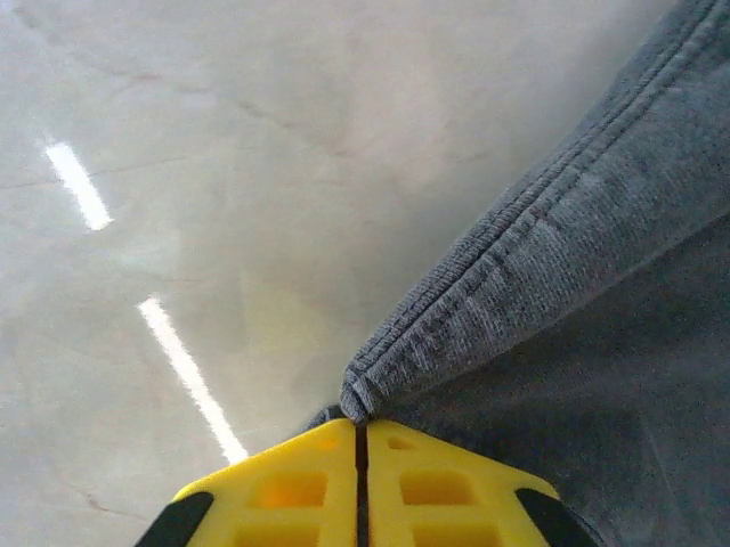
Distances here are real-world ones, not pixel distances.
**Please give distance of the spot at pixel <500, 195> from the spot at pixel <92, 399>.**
112 millimeters

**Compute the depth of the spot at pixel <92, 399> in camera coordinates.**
110 millimeters

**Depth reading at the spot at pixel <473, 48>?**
97 millimeters

